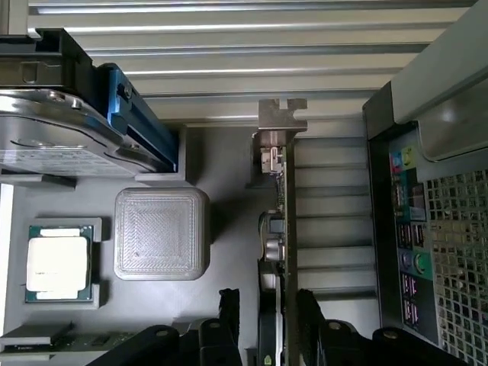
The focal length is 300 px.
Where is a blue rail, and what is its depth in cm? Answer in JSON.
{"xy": [133, 114], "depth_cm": 12.5}
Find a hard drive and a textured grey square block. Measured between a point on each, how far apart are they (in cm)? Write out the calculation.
Hard drive: at (45, 130), depth ≈ 10.6 cm
Textured grey square block: at (162, 232), depth ≈ 9.0 cm
Difference in the image plane ≈ 5.8 cm
Depth difference = 10.6 − 9.0 = 1.6 cm
Distance = √(difference in the image plane² + depth difference²) = √(5.8² + 1.6²) = 6.0 cm
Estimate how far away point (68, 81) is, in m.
0.088
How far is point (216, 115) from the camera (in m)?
0.247
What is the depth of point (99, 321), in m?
0.222
